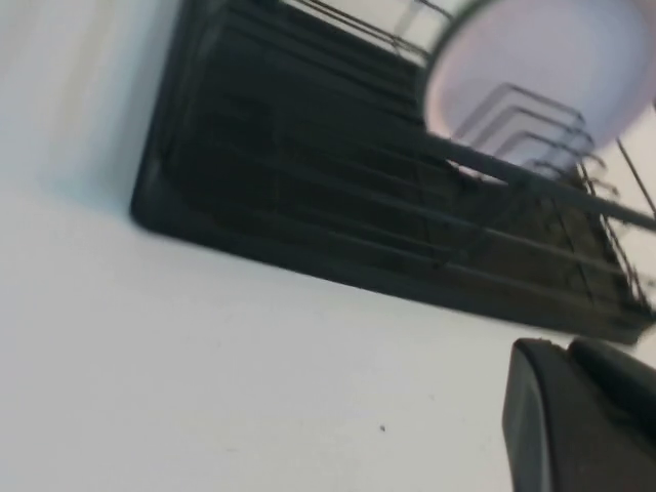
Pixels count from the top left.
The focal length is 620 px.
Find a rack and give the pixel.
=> x=309, y=205
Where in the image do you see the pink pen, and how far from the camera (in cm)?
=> I don't see any pink pen in this image.
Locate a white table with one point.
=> x=206, y=359
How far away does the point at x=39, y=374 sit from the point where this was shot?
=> 32.0 cm.
